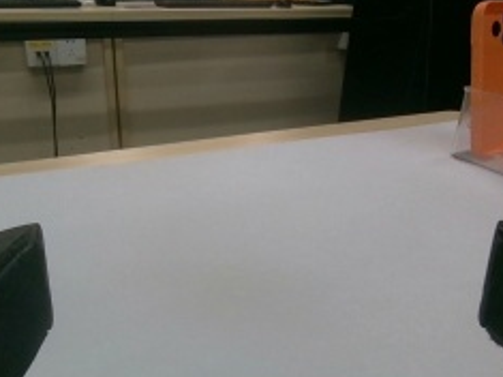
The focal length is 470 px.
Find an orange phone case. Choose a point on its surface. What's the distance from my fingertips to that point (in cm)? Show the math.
Where the fingertips would meet: pixel (258, 243), depth ≈ 11.4 cm
Orange phone case: pixel (499, 22), depth ≈ 46.5 cm
Ahead = object depth - fingertip depth = 46.5 - 11.4 = 35.1 cm
Right of the fingertips ≈ 27.4 cm
Down from the fingertips ≈ -19.9 cm
Straight-line distance = sqrt(ahead^2 + right^2 + down^2) = sqrt(35.1^2 + 27.4^2 + (-19.9)^2) = 48.8 cm
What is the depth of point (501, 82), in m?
0.478
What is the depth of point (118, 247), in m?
0.316
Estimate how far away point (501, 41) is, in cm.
47.0
